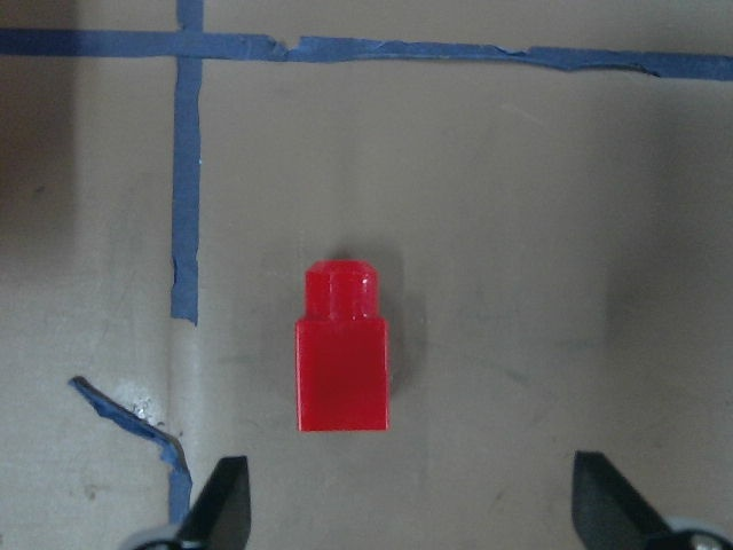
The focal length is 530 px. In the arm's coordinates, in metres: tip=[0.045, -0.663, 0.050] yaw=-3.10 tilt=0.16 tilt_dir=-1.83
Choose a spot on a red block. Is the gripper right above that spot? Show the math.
Red block: at (341, 329)
Where the gripper would land: (393, 425)
Offset right in the picture ≈ -0.019 m
Offset up in the picture ≈ 0.041 m
Picture right, in the arm's axes = (cos(yaw), sin(yaw)) = (cos(-3.10), sin(-3.10)) = (-0.999, -0.042)
Picture up, in the arm's axes = (-sin(yaw), cos(yaw)) = (0.042, -0.999)
Move = offset right * picture right + offset up * picture up = -0.019 * (-0.999, -0.042) + 0.041 * (0.042, -0.999) = (0.021, -0.040) m
New position = tip + move = (0.045, -0.663) + (0.021, -0.040) = (0.066, -0.703) m
Distance to move = sqrt(0.021^2 + (-0.040)^2) = 0.045 m
Lined up (within 0.02 m)? 0.045 >= 0.02, so no
